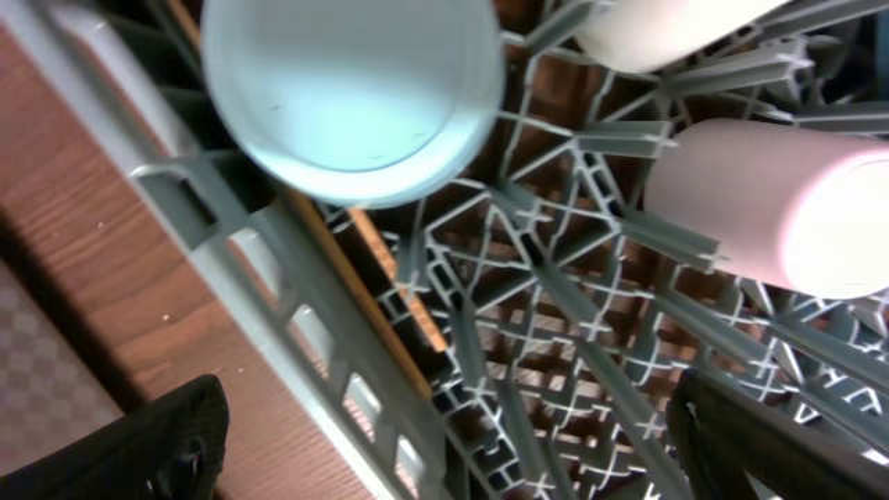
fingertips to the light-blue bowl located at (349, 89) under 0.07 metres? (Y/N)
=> N
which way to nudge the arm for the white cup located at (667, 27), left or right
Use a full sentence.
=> With respect to the fingers, the white cup located at (667, 27) is located on the right.
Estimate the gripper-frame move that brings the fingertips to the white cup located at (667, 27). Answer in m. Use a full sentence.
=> Go 0.086 metres to the right, 0.077 metres up and 0.120 metres forward.
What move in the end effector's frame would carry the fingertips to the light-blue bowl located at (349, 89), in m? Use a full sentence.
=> Shift 0.030 metres to the left, 0.057 metres up and 0.083 metres forward.
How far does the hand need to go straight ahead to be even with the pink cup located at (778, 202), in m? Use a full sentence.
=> The approach depth from the fingertips to the pink cup located at (778, 202) is about 0.081 metres.
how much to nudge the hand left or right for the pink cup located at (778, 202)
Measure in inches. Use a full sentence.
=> To be in line with the pink cup located at (778, 202), the fingertips should slide 4.7 inches to the right.
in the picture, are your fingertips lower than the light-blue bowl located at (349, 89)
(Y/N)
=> Y.
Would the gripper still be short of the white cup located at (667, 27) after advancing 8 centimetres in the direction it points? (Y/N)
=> Y
